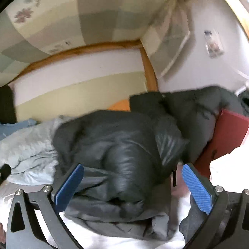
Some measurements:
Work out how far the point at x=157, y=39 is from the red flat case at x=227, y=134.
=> ~78.2 cm.
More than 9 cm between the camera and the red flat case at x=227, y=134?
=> Yep.
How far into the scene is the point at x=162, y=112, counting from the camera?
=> ~43.4 cm.
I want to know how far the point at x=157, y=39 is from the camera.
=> ~66.1 cm.
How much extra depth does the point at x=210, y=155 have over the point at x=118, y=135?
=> ~7.8 cm.
